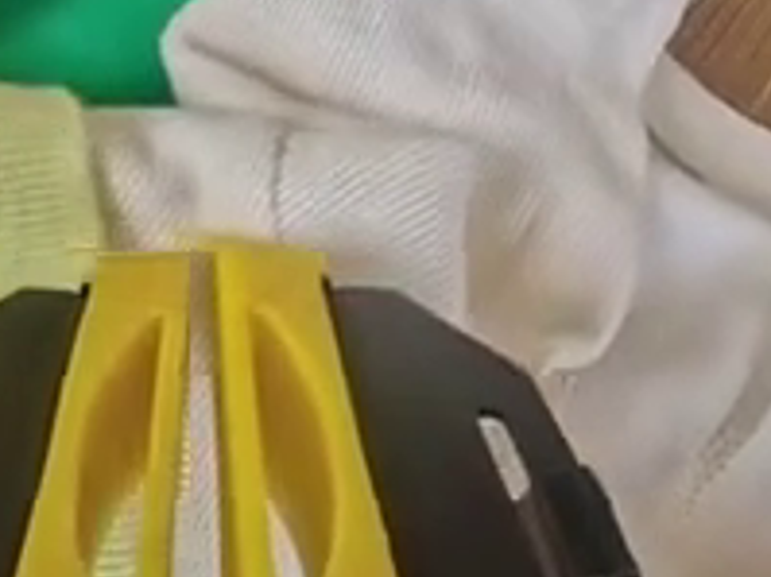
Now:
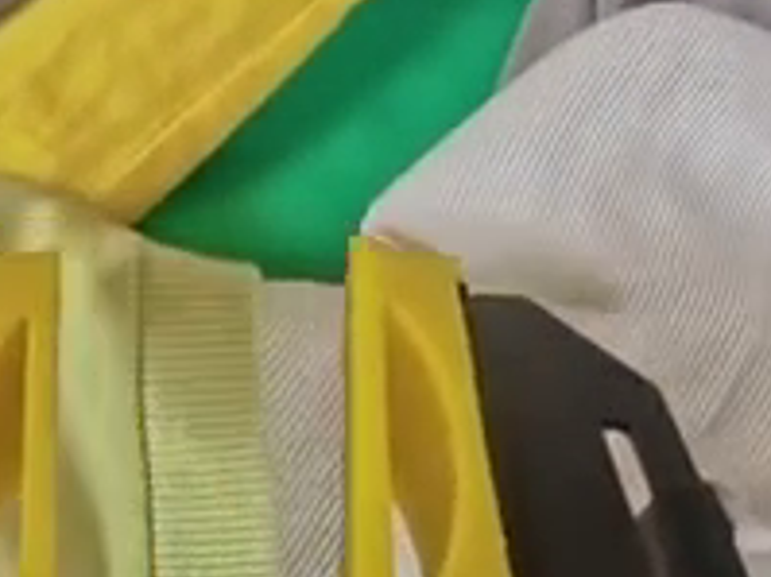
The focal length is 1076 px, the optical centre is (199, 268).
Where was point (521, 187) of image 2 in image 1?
[324, 7]
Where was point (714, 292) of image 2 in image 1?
[515, 116]
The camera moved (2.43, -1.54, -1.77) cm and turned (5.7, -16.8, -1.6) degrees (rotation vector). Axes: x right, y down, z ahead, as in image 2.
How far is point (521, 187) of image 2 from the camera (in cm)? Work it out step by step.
Match in image 1: (324, 7)
Lens distortion: small
Corrected for the turn = (324, 7) rotated by (-5.7, 16.8, 1.6) degrees = (666, 110)
Parallax in x = 666 - 521 = 145 px
Pixels from centre = 666 - 199 = 467 px
Depth = (focal length × move right - pixels from centre × move ahead) / parallax = (1076 × 2.43 - 467 × (-1.77)) / 145 = (2614.68 - (-826.59)) / 145 = 3441.27 / 145 = 23.7 cm
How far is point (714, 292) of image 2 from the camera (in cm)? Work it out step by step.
Match in image 1: (515, 116)
Lens distortion: too large to triangulate
Depth by eye ≈ 23.8 cm
